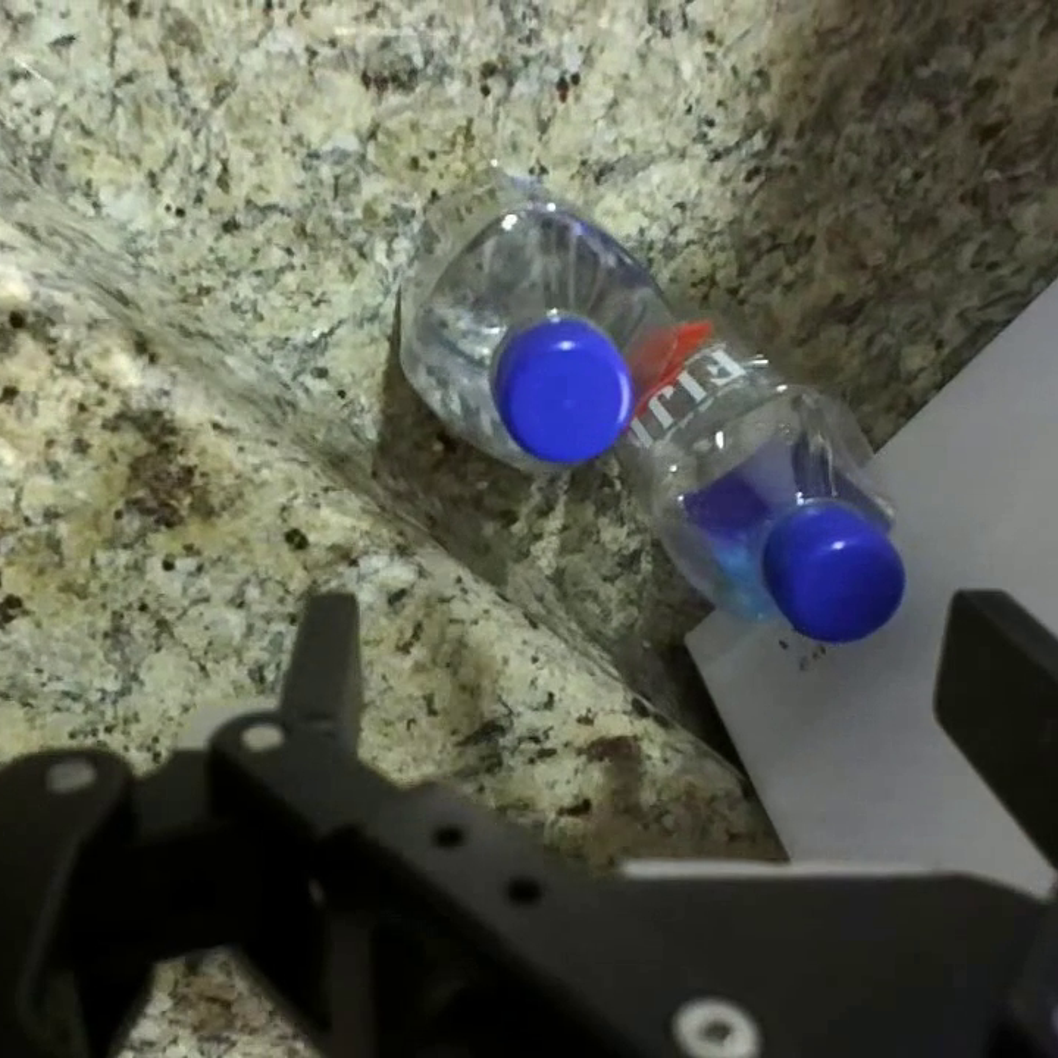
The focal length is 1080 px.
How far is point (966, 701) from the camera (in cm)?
15.3
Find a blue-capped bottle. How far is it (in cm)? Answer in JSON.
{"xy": [517, 332], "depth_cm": 24.1}
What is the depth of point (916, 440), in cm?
41.7
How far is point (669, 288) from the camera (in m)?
0.40
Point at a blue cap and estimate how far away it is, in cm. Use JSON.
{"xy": [563, 379], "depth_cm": 23.1}
